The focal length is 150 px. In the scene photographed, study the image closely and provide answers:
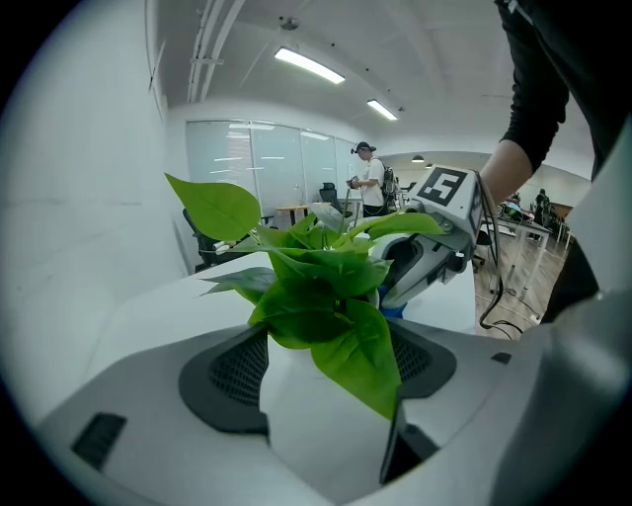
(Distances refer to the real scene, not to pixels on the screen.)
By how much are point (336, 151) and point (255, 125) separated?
2138mm

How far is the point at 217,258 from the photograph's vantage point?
1.38 m

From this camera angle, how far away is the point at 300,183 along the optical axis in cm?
305.8

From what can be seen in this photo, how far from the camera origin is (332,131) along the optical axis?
3.21 meters

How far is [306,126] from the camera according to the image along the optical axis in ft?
8.98

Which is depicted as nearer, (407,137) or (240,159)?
(240,159)

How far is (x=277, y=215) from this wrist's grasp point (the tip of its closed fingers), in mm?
3029

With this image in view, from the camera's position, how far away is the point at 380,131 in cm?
410.2

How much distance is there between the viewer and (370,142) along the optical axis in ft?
14.13

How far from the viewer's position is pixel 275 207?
2.83 m

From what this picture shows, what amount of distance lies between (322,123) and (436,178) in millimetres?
4100

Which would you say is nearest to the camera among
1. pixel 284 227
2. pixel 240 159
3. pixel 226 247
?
pixel 226 247

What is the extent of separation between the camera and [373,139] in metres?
4.35

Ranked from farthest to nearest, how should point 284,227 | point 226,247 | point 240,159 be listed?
point 284,227, point 240,159, point 226,247

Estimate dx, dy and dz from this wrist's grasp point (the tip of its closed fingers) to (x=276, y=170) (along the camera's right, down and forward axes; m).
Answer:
(-0.818, -1.620, 2.538)

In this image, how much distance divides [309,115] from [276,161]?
1.47 m

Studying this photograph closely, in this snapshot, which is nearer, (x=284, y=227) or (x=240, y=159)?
(x=240, y=159)

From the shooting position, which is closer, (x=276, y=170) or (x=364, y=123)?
(x=276, y=170)

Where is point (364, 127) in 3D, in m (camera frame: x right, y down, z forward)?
(1.501, -3.992, 3.925)

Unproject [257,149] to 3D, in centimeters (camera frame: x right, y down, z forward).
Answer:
(-111.0, -183.2, 228.8)

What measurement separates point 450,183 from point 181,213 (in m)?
2.76

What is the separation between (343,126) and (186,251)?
15.120 ft

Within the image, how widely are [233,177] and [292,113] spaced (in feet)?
6.18

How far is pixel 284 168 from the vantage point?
273.5 cm

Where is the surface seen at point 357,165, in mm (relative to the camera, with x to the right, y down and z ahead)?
(1217, -2640, 4173)

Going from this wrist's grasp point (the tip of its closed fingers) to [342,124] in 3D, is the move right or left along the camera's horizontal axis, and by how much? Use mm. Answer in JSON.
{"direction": "right", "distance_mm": 635}
